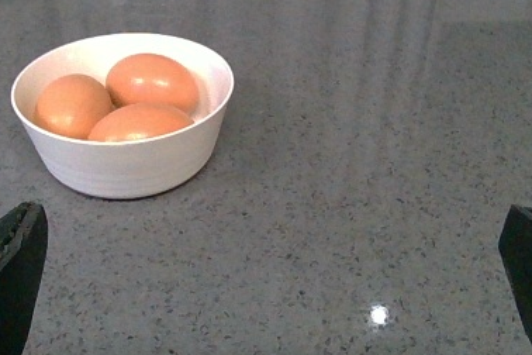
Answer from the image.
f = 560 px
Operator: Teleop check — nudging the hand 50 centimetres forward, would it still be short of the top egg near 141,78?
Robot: no
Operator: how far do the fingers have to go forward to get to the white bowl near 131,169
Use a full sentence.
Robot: The approach-axis offset between the TCP and the white bowl near 131,169 is 14.0 centimetres.
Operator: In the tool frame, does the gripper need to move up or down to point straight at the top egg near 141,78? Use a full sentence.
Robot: In the end effector's frame, pointing straight at the top egg near 141,78 requires the gripper to move down.
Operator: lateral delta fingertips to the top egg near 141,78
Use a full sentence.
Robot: The TCP must translate sideways to align with the top egg near 141,78, by 5.4 centimetres to the left.
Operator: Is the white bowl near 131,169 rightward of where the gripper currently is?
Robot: no
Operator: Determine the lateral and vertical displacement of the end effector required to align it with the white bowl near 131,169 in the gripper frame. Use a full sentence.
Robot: To center the white bowl near 131,169 on the tool axis, the gripper moves 5.1 centimetres to the left and 9.6 centimetres down.
